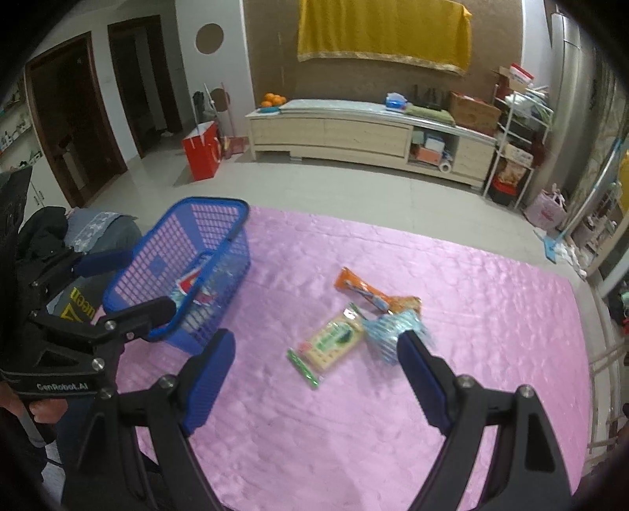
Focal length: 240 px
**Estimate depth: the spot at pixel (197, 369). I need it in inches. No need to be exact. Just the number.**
3

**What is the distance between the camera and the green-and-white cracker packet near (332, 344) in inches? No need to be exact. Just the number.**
13

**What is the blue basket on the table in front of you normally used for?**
It is normally used for holding and carrying small items.

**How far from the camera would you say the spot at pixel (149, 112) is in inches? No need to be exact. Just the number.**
94

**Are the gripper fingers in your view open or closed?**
Open, spread apart

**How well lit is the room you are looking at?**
The room is brightly and fairly evenly lit.

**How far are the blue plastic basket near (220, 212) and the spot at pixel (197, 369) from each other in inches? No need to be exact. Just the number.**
14

